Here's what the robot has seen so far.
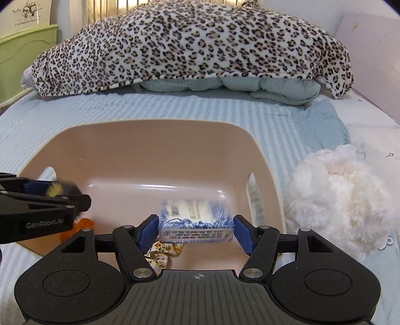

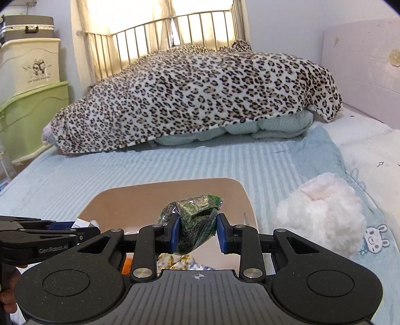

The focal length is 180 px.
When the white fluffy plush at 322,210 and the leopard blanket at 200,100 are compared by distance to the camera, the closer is the white fluffy plush.
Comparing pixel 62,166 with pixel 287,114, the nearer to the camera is pixel 287,114.
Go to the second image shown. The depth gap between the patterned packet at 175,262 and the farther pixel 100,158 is forty-seven centimetres.
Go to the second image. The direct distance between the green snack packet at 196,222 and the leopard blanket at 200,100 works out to sixty centimetres.
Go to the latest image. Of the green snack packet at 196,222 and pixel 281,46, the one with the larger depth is pixel 281,46.
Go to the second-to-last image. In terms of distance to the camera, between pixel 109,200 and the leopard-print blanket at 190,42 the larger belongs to the leopard-print blanket at 190,42.
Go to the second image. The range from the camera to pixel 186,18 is one hundred forty-one centimetres.
